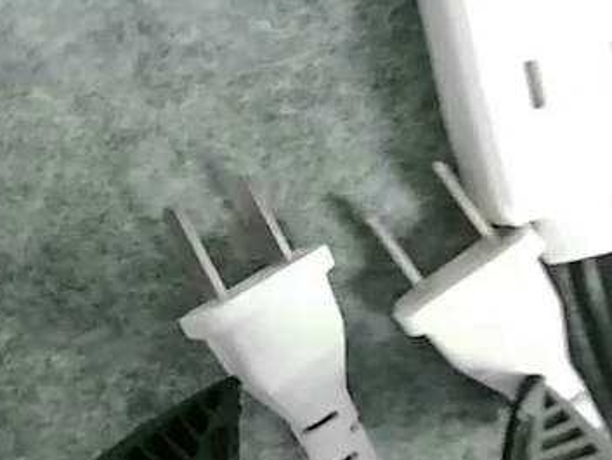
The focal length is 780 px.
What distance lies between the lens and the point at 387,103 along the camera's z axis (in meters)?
0.103

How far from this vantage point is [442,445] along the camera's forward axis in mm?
106

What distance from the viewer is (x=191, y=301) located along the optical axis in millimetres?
104

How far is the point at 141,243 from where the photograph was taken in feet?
0.340

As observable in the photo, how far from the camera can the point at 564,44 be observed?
3.90 inches

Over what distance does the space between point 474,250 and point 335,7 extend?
3.7 centimetres

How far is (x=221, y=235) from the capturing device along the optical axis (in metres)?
0.103

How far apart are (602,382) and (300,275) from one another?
4.7 cm

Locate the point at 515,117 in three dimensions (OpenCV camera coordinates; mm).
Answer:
(26, -14, 100)

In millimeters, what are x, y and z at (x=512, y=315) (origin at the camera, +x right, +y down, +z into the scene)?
(27, 11, 104)

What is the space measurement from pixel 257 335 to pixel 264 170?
2.2 centimetres

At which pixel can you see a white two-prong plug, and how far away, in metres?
[279,341], 0.103 metres

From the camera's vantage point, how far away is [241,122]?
0.103 metres

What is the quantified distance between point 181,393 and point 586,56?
0.221ft

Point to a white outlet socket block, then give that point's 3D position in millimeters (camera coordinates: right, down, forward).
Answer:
(557,49), at (31, -22, 99)

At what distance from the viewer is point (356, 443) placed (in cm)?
10.5
